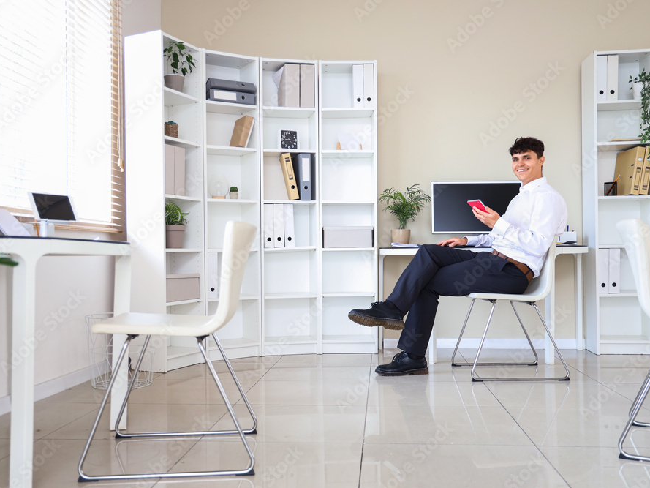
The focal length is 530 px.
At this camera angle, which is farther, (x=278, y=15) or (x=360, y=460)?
(x=278, y=15)

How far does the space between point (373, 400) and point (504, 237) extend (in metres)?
1.23

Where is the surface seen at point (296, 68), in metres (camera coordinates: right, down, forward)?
(-0.20, -1.22, 3.65)

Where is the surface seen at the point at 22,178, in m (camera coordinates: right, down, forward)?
(-1.42, -0.30, 2.45)

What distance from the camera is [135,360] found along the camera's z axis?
3216 millimetres

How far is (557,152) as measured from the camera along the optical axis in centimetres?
394

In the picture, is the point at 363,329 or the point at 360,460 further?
the point at 363,329

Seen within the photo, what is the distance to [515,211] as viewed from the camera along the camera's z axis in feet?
10.3

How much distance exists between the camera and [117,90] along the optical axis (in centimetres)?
332

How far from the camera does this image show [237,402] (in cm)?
248

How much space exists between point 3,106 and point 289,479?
6.64ft

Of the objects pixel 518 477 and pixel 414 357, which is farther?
pixel 414 357

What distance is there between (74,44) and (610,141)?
3.50m

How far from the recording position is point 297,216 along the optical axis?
3.94 metres

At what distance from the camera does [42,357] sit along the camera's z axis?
8.37ft

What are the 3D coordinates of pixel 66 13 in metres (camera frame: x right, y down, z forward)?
(-1.39, -1.24, 2.83)

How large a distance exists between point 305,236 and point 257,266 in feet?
1.46

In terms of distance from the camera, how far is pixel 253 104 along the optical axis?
3.61 m

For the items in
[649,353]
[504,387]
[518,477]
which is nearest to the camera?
[518,477]

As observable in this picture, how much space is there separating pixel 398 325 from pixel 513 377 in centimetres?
78

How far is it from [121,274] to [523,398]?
6.26 ft

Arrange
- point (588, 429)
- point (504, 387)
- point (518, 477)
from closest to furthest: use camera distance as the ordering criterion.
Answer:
point (518, 477) → point (588, 429) → point (504, 387)

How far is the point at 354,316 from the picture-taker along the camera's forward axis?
271 cm
